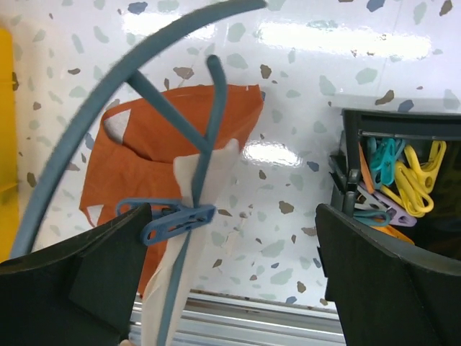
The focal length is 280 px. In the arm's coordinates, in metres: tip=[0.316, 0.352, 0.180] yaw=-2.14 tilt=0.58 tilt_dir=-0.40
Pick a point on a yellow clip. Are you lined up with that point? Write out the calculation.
Yellow clip: pixel (426, 172)
Where the gripper would land: (252, 146)
Error right in the picture ≈ 0.176 m
Error up in the picture ≈ -0.019 m
Picture right, in the arm's axes = (cos(yaw), sin(yaw)) = (cos(-2.14), sin(-2.14)) = (-0.539, -0.842)
Picture up, in the arm's axes = (-sin(yaw), cos(yaw)) = (0.842, -0.539)
Move = error right × picture right + error up × picture up = 0.176 × (-0.539, -0.842) + (-0.019) × (0.842, -0.539) = (-0.111, -0.138) m
Target = tip + move = (0.316, 0.352) + (-0.111, -0.138) = (0.205, 0.214) m
Distance to move = √((-0.111)² + (-0.138)²) = 0.177 m
Lined up (within 0.02 m)? 0.177 ≥ 0.02, so no
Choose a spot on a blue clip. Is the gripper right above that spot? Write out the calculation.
Blue clip: pixel (175, 219)
Where the gripper would land: (252, 146)
Error right in the picture ≈ -0.030 m
Error up in the picture ≈ -0.003 m
Picture right, in the arm's axes = (cos(yaw), sin(yaw)) = (cos(-2.14), sin(-2.14)) = (-0.539, -0.842)
Picture up, in the arm's axes = (-sin(yaw), cos(yaw)) = (0.842, -0.539)
Move = error right × picture right + error up × picture up = -0.030 × (-0.539, -0.842) + (-0.003) × (0.842, -0.539) = (0.014, 0.027) m
Target = tip + move = (0.316, 0.352) + (0.014, 0.027) = (0.330, 0.379) m
Distance to move = √(0.014² + 0.027²) = 0.030 m
Lined up (within 0.02 m)? 0.030 ≥ 0.02, so no
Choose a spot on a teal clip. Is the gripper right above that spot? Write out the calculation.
Teal clip: pixel (370, 218)
Where the gripper would land: (252, 146)
Error right in the picture ≈ 0.128 m
Error up in the picture ≈ -0.071 m
Picture right, in the arm's axes = (cos(yaw), sin(yaw)) = (cos(-2.14), sin(-2.14)) = (-0.539, -0.842)
Picture up, in the arm's axes = (-sin(yaw), cos(yaw)) = (0.842, -0.539)
Move = error right × picture right + error up × picture up = 0.128 × (-0.539, -0.842) + (-0.071) × (0.842, -0.539) = (-0.129, -0.070) m
Target = tip + move = (0.316, 0.352) + (-0.129, -0.070) = (0.187, 0.282) m
Distance to move = √((-0.129)² + (-0.070)²) = 0.147 m
Lined up (within 0.02 m)? 0.147 ≥ 0.02, so no
